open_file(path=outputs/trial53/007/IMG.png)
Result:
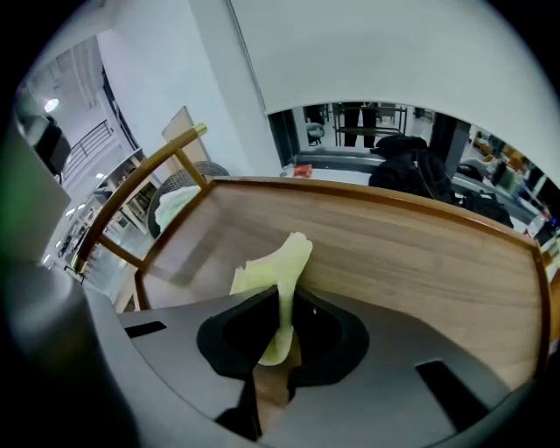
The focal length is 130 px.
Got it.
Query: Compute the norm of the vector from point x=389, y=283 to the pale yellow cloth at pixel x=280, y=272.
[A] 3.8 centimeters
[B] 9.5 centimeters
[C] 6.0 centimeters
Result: [B]
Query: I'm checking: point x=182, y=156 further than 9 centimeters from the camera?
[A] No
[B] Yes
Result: [B]
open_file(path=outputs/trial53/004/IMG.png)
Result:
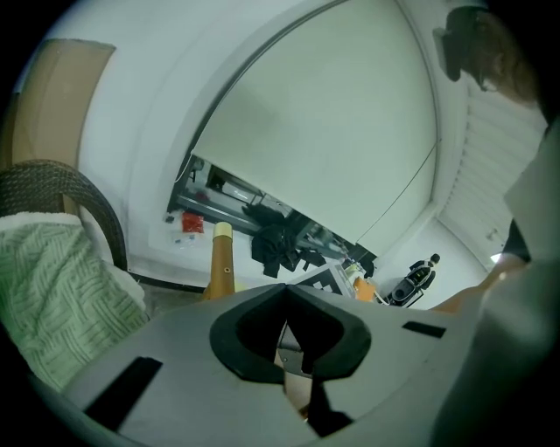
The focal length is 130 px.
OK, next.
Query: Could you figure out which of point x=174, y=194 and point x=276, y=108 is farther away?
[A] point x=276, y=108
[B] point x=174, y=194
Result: [B]
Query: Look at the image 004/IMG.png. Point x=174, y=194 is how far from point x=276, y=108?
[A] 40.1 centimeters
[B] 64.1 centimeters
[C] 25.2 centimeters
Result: [B]
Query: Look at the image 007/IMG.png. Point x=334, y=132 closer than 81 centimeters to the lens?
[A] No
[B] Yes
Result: [A]
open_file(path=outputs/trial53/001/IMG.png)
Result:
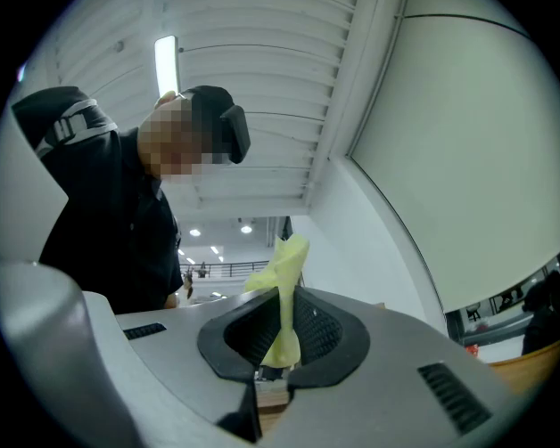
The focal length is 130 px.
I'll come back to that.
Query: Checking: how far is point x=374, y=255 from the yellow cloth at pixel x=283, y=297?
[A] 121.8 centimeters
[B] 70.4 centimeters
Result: [A]
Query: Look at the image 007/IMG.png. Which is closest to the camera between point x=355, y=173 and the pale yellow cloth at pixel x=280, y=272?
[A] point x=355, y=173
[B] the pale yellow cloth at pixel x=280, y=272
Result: [B]
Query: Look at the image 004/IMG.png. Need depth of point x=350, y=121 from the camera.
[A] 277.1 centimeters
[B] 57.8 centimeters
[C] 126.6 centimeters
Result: [B]
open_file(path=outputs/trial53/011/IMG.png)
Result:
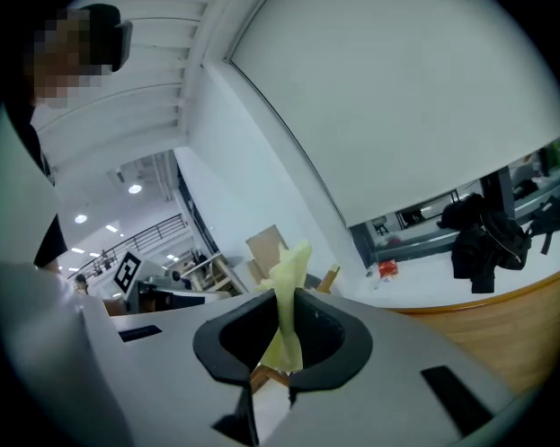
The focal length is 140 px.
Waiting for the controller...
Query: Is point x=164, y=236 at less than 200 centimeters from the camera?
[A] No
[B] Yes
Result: [A]
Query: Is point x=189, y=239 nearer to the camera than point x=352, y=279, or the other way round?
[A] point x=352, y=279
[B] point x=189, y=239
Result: [A]
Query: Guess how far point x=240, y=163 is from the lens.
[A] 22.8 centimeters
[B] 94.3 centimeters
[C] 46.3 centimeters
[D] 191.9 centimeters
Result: [B]
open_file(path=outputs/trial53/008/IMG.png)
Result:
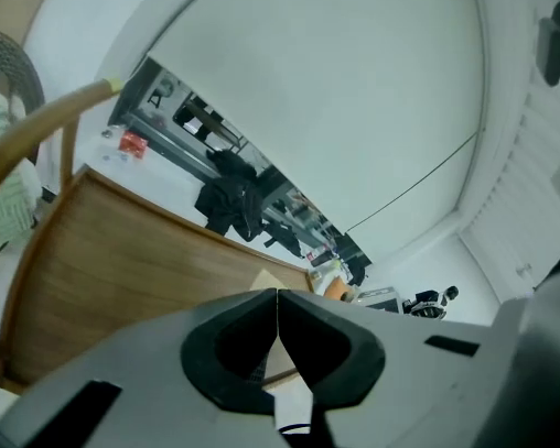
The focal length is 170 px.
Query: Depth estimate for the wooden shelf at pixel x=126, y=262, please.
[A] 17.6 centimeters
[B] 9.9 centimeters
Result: [A]
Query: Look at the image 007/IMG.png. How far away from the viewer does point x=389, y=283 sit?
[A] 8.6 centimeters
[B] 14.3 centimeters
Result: [A]
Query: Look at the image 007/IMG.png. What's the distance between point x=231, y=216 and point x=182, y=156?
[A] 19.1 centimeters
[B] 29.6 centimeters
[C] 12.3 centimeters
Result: [A]
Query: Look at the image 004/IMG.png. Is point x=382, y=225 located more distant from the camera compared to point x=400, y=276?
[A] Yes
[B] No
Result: [B]
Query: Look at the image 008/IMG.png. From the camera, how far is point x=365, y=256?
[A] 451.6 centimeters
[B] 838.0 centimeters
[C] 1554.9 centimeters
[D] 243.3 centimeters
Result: [D]
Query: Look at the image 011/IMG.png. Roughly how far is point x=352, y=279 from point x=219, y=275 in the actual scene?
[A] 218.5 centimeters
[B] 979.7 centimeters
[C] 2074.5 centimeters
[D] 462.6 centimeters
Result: [A]
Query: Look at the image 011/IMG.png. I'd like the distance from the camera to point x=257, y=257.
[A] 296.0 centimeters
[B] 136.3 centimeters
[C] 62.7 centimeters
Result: [B]
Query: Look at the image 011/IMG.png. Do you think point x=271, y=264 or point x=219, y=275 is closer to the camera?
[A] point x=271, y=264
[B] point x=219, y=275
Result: [A]
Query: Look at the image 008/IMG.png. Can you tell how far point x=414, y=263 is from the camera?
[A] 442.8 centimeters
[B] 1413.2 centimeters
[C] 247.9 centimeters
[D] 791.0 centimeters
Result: [C]
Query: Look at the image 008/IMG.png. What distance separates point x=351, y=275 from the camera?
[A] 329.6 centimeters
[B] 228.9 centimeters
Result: [B]
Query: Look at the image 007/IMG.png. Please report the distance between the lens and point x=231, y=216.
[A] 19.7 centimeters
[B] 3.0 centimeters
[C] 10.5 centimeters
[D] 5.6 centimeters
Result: [A]
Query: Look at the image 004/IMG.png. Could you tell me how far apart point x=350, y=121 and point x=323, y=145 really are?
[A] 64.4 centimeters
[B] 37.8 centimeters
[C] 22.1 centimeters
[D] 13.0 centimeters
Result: [C]
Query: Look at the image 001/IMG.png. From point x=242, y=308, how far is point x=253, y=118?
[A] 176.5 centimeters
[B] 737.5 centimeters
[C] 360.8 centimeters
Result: [A]
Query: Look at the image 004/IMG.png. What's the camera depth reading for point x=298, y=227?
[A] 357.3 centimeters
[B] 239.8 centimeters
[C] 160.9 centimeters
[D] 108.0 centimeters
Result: [D]
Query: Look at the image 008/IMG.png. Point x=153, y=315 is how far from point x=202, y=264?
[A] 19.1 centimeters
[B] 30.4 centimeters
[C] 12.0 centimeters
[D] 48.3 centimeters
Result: [C]
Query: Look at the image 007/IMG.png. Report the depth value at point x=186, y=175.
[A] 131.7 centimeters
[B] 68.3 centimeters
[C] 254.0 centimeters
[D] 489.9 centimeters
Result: [B]
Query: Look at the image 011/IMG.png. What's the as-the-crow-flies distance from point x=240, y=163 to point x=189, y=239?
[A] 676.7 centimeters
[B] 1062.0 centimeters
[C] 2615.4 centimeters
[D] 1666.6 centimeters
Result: [A]
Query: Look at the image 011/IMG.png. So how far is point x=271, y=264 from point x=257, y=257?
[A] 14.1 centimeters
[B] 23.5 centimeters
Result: [B]
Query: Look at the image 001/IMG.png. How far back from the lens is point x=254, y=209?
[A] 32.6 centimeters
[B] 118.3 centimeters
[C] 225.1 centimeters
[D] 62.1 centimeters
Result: [C]
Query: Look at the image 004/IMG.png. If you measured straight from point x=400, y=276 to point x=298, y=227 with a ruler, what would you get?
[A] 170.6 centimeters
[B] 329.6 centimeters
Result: [B]
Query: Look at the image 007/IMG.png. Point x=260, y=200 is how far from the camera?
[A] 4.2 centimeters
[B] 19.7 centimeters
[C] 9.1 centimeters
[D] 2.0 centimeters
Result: [B]
